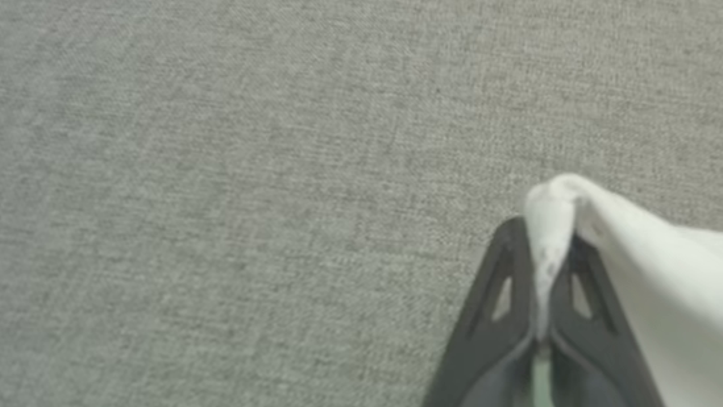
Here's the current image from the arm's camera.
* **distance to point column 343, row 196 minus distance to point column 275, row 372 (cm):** 2.0
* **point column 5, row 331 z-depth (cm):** 13.7
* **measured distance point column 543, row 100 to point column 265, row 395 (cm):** 9.2
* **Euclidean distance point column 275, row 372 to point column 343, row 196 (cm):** 4.0
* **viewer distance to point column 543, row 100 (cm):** 15.5
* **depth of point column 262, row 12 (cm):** 18.5
